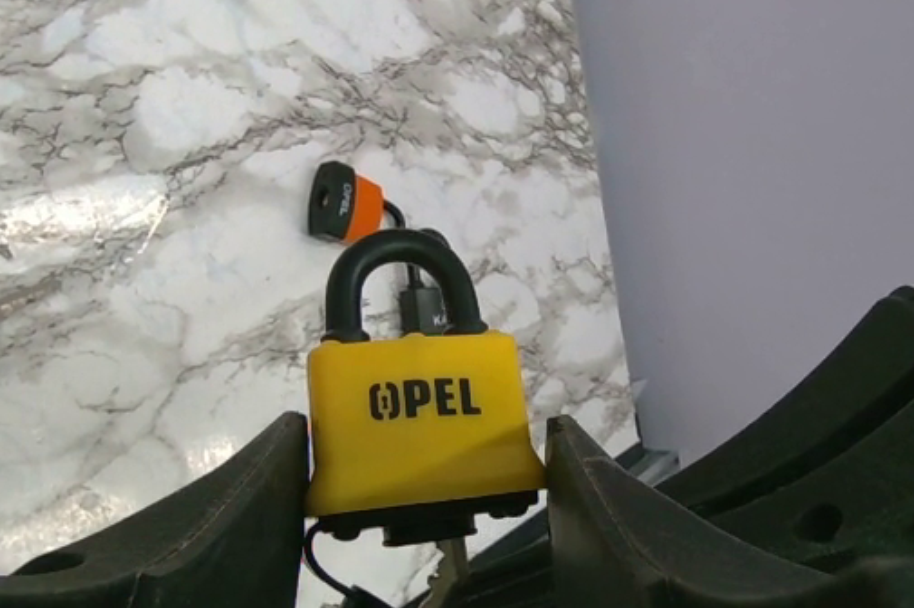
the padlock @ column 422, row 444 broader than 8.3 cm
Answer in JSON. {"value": false}
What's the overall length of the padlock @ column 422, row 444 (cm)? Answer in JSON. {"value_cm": 6.5}
